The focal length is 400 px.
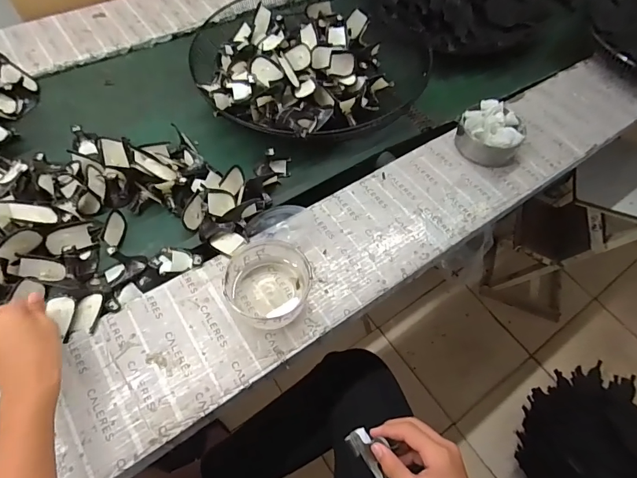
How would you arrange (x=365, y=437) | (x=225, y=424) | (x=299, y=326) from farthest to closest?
(x=225, y=424)
(x=299, y=326)
(x=365, y=437)

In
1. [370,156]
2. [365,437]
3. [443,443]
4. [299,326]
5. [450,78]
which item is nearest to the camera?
[443,443]

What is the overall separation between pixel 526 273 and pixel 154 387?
1381mm

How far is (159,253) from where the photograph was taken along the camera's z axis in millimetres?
643

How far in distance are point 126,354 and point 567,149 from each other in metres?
0.879

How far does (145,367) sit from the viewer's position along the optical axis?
53.6 centimetres

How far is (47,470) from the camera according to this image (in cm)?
39.6

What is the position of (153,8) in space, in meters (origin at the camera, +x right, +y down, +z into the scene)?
(-0.412, -0.575, 1.011)

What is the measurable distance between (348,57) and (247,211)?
359mm

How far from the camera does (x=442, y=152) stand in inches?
30.26

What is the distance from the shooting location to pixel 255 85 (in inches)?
27.41

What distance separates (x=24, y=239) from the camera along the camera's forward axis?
58.1cm

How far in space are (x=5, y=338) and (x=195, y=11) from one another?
90.7 centimetres

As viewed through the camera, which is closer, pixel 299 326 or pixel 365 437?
pixel 365 437

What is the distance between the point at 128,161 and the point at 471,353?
126.7 cm

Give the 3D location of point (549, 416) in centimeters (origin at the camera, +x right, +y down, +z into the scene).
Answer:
(74.2, 56.8, 123.9)

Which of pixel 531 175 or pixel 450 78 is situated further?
pixel 450 78

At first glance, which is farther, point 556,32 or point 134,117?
point 556,32

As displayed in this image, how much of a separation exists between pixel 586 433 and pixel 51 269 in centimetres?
148.6

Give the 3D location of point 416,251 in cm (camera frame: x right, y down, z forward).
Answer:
(16.1, 2.0, 64.7)

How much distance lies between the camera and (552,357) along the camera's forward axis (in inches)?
55.39

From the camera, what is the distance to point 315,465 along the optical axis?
4.077ft

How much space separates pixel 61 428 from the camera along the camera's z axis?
0.494 metres
